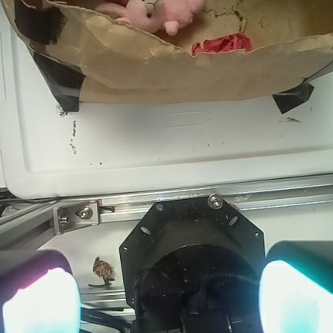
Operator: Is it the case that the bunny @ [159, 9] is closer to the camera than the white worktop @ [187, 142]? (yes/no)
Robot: Yes.
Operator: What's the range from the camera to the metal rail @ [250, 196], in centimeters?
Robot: Around 29.4 centimeters.
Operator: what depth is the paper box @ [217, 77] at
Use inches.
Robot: Around 7.0 inches.
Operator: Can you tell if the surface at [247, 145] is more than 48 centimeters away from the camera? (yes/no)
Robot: No.
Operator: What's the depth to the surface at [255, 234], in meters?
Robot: Around 0.284 meters.
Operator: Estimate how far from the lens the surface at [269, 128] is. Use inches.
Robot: Around 11.5 inches.
